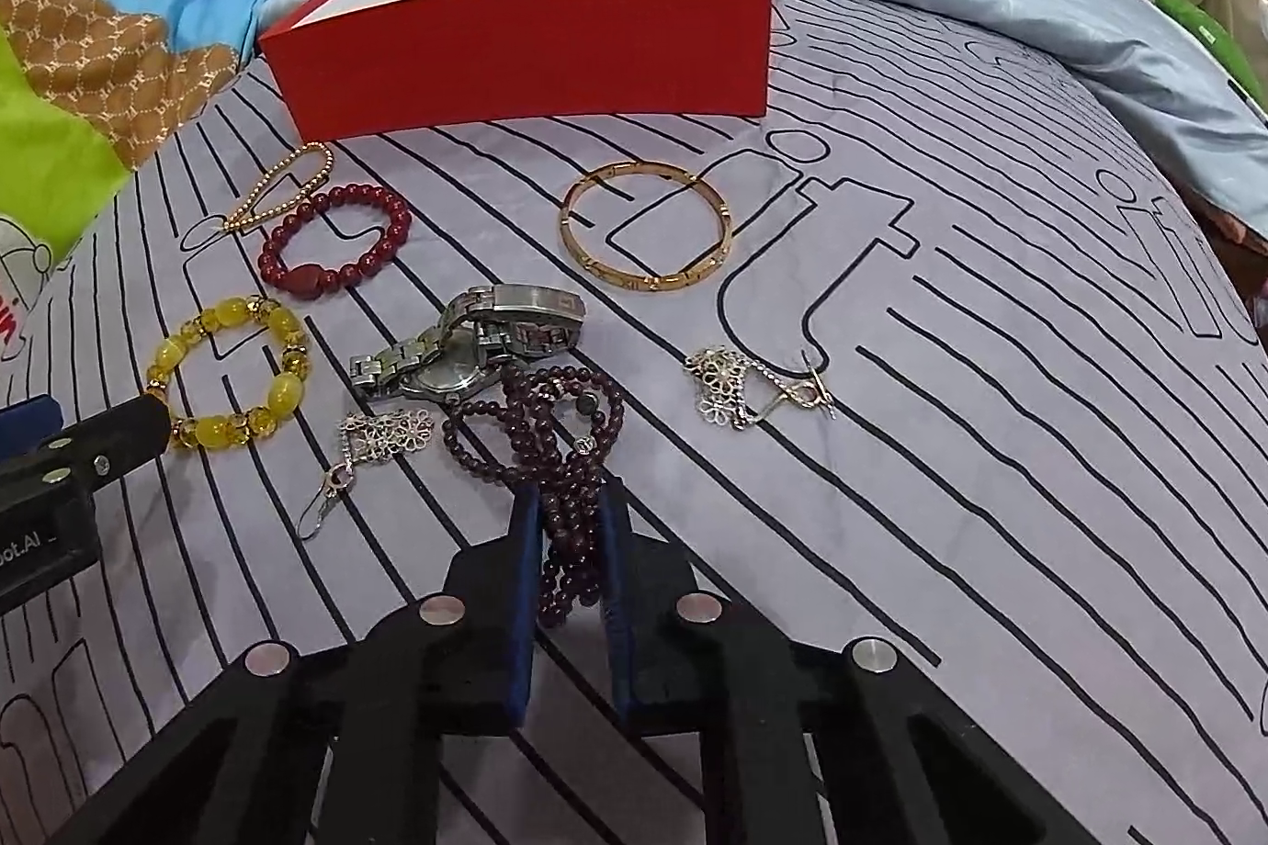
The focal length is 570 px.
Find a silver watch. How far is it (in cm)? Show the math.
Pixel: (488, 329)
Edges: (359, 395), (571, 293)
Apparent size = sqrt((571 - 359)**2 + (395 - 293)**2) = 235 px
True size ~ 6.8 cm
Distance from the camera = focal length * true size / apparent size = 570 * 6.8 / 235 = 16.5 cm
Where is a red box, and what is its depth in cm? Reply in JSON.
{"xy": [616, 10], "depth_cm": 18.7}
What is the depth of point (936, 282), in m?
0.153
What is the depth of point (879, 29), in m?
0.269
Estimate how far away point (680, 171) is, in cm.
19.7
